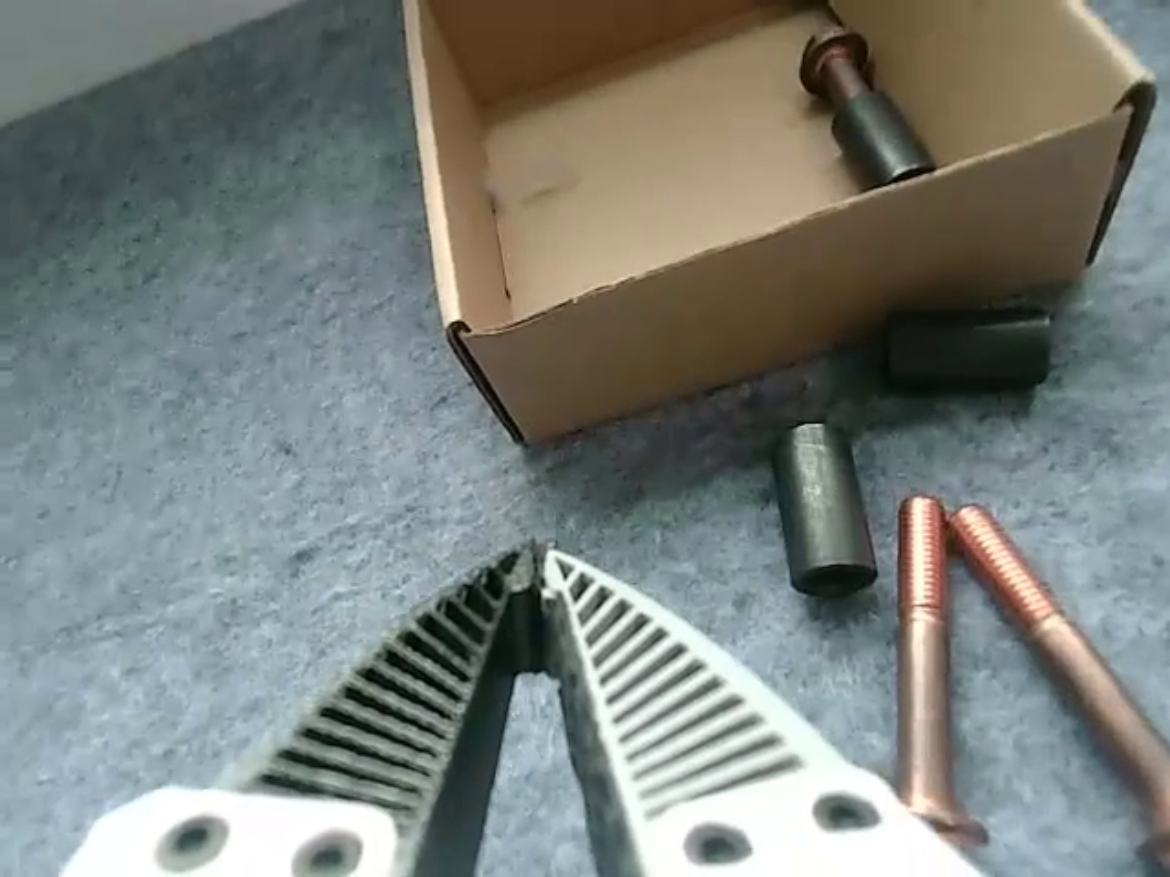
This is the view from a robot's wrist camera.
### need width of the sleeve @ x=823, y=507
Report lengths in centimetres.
1.7 centimetres

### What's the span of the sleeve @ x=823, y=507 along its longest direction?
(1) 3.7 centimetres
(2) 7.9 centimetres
(1) 3.7 centimetres

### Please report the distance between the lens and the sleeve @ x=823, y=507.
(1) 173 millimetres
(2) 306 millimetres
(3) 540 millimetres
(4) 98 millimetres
(1) 173 millimetres

